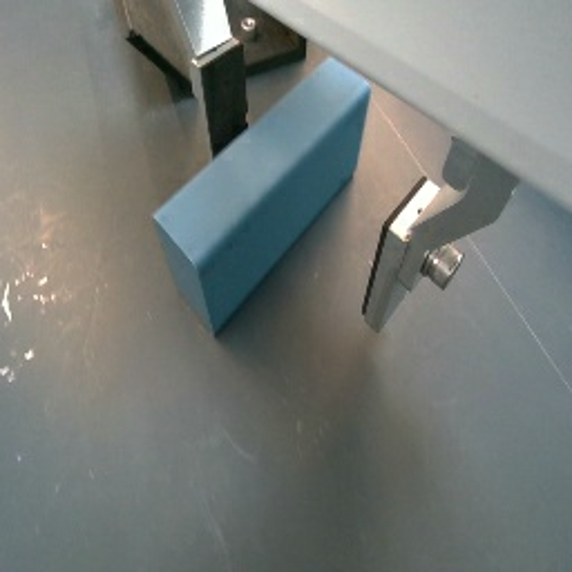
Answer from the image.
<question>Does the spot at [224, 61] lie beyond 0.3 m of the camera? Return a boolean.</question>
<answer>false</answer>
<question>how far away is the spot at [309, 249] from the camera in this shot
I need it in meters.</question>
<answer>about 0.167 m</answer>
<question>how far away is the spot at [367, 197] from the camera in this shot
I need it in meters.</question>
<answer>about 0.180 m</answer>
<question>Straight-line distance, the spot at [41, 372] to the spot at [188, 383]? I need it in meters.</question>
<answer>about 0.061 m</answer>
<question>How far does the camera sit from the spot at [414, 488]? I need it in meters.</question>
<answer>about 0.124 m</answer>
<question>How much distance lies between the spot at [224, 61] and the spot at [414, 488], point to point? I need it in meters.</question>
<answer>about 0.153 m</answer>
